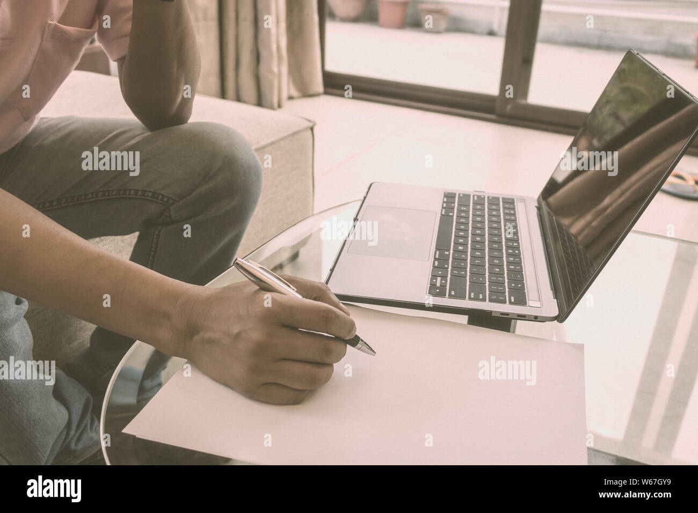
[INFO] longest extent of the silver pen at pixel (286, 290) (cm): 13.4
[INFO] the pen clip at pixel (274, 275) size along longest axis (cm): 4.7
[INFO] the silver pen at pixel (286, 290)_width (cm): 1.0
